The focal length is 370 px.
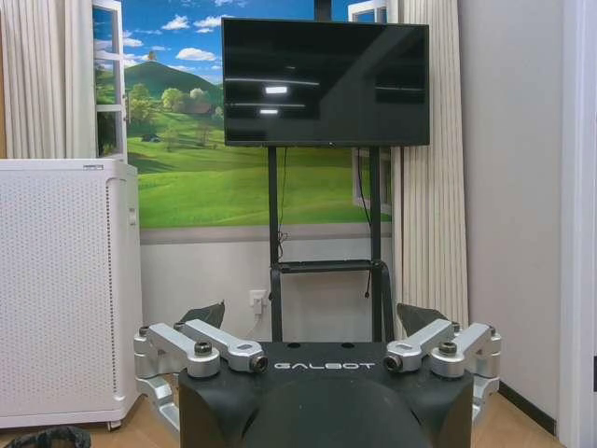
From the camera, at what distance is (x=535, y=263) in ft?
4.70

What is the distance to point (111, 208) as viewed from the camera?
1.38m

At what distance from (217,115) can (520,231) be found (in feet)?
4.98

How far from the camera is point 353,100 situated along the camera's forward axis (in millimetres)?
1687

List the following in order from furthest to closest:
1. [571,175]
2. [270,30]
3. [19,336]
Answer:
[270,30] → [19,336] → [571,175]

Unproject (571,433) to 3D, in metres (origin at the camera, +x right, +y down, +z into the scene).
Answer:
(0.964, 0.721, 1.254)

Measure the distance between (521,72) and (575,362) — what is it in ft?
3.67

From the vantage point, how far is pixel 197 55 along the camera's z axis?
1876 mm

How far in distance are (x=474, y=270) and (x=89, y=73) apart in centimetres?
213.6

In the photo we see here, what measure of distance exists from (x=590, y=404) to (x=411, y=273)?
0.83m

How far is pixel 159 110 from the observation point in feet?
6.15

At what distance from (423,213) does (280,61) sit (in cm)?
101.1

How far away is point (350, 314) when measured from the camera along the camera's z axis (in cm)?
199.0

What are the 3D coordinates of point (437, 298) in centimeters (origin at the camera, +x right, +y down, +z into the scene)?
(74.1, 37.1, 186.0)

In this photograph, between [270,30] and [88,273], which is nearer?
[88,273]

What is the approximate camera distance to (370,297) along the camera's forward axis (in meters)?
1.99

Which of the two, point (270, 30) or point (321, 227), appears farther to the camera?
point (321, 227)

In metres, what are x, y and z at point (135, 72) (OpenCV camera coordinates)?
(-0.807, -0.787, 1.859)

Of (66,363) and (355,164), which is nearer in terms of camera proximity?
(66,363)

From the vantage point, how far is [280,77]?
164.6cm

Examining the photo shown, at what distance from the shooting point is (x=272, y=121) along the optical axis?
1.66 m

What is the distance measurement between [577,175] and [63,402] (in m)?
2.02

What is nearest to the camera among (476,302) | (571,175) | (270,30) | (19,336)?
(571,175)
